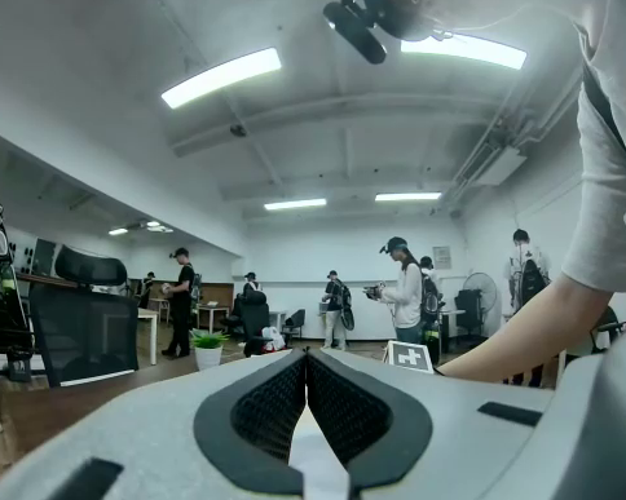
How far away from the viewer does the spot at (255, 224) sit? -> 5.133 m.
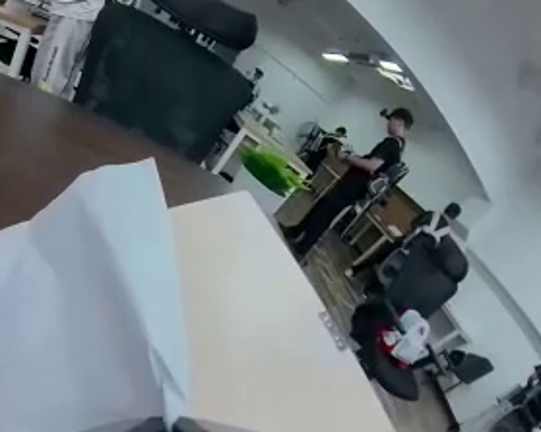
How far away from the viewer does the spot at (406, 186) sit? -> 5.154 m.
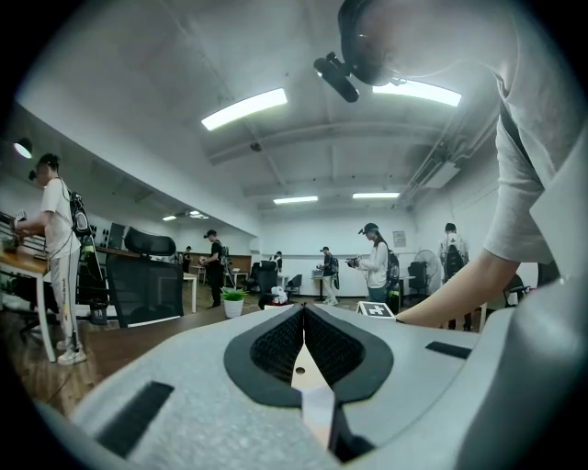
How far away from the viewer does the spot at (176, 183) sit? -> 2.045 m.
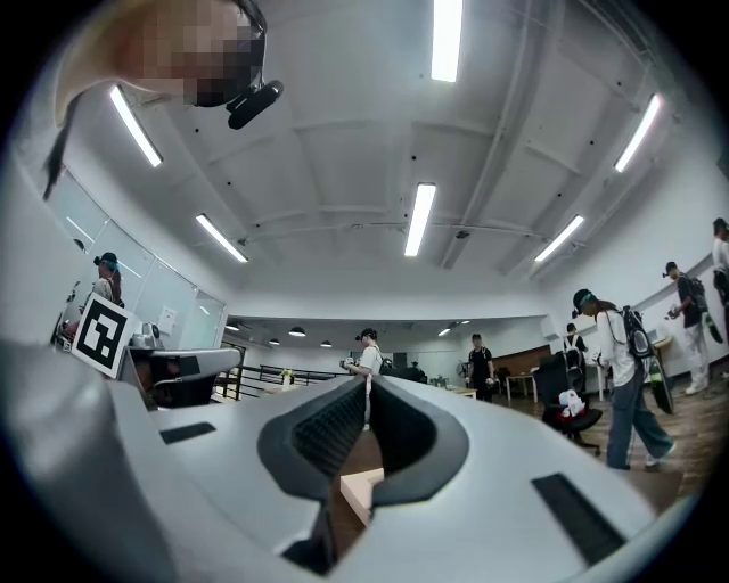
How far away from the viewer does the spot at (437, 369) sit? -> 5.260 m.
